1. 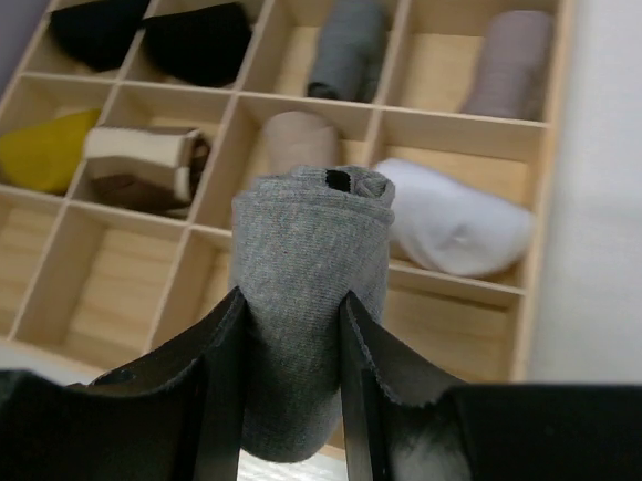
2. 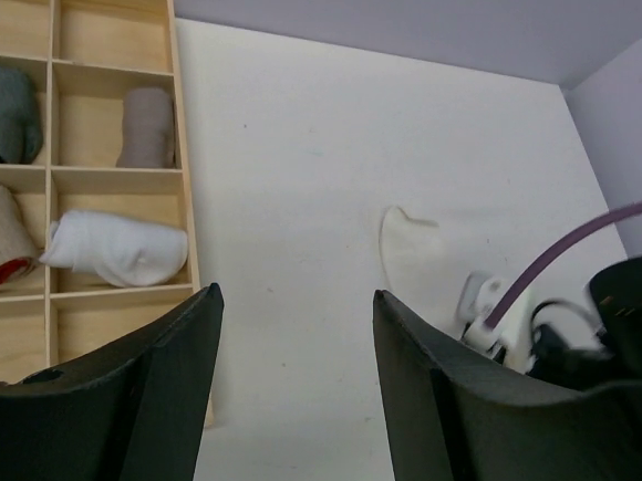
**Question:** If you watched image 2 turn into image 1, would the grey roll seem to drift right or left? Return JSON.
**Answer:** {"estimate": "right"}

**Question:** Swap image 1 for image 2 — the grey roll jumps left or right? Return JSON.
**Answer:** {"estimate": "left"}

